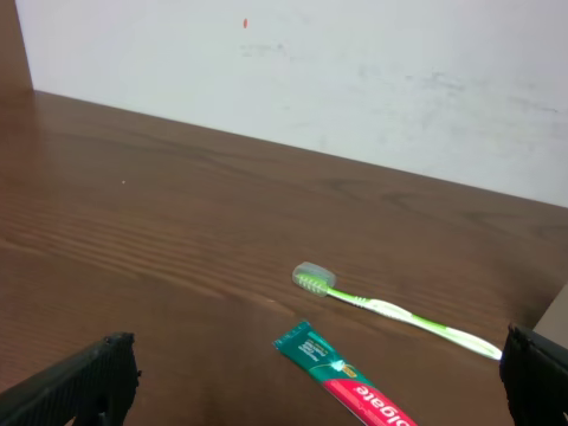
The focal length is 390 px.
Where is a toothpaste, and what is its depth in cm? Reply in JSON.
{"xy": [302, 344], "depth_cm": 29.0}
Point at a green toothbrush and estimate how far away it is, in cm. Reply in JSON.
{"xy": [312, 277], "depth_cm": 35.4}
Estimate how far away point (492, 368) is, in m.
0.312
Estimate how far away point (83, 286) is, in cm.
31.3
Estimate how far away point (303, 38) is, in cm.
54.3
